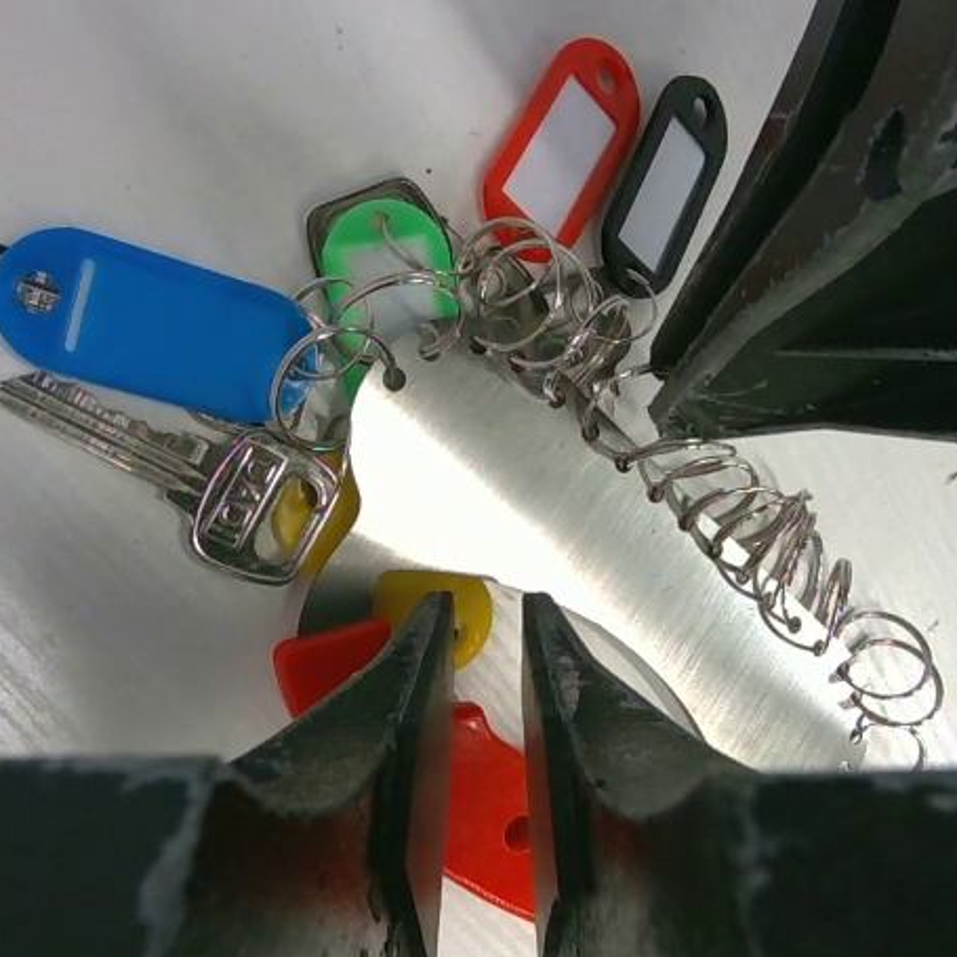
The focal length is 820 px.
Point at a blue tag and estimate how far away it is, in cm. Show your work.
Location: (97, 310)
Edges: (122, 389), (164, 257)
Span in the image = √((164 − 122)² + (389 − 257)²) = 139 px
True span ≈ 2.1 cm
Depth = focal length × true span / span in the image = 820 × 2.1 / 139 = 12.4 cm
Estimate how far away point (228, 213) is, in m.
0.13
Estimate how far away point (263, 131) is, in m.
0.14
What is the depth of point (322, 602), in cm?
14.2
